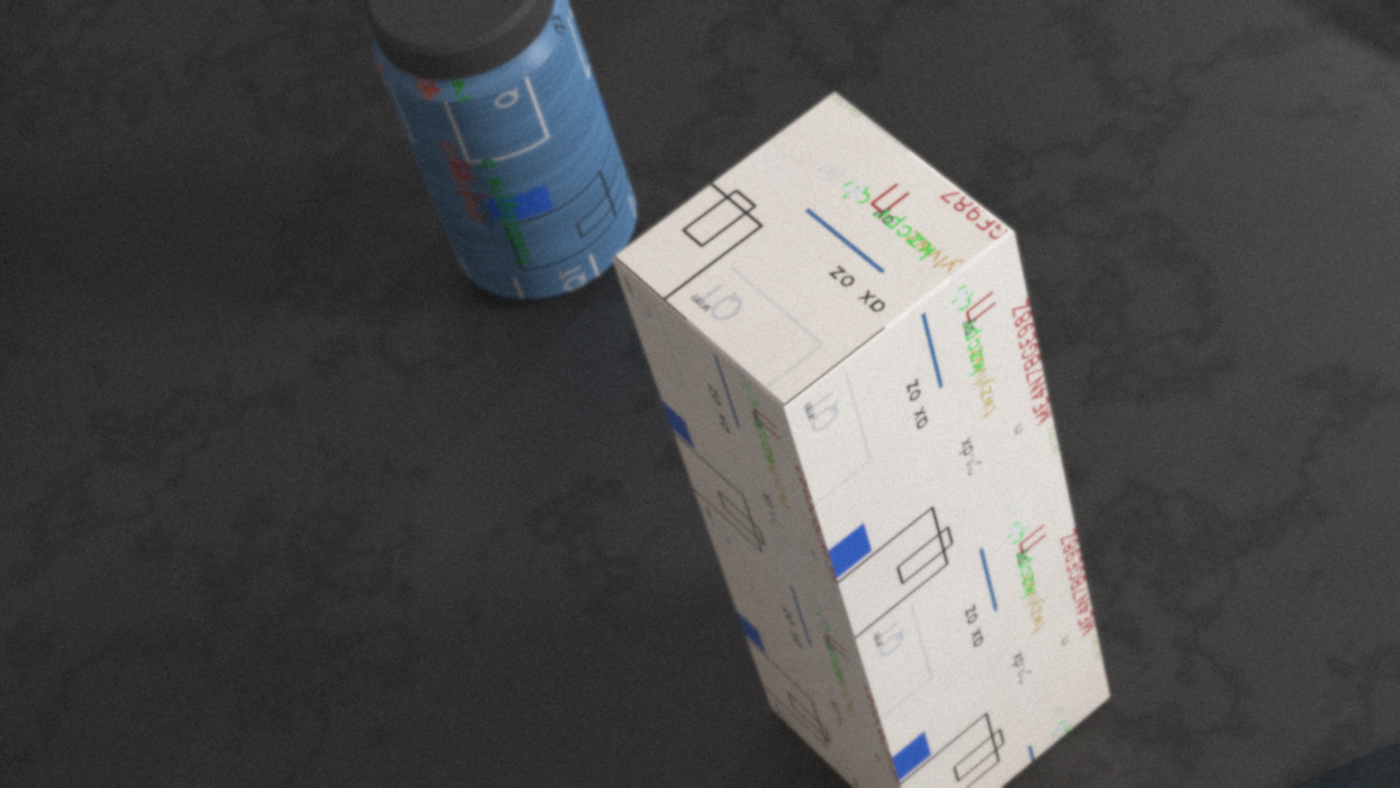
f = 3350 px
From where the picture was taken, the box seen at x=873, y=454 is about 0.804 meters away.
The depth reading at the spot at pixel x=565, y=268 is 1.067 meters.
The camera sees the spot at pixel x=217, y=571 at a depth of 1.043 meters.
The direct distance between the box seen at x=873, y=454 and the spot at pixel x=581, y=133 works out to 0.263 meters.
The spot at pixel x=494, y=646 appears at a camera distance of 1.004 meters.
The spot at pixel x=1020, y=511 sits 0.862 meters from the camera.
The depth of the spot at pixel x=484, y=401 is 1.063 meters.
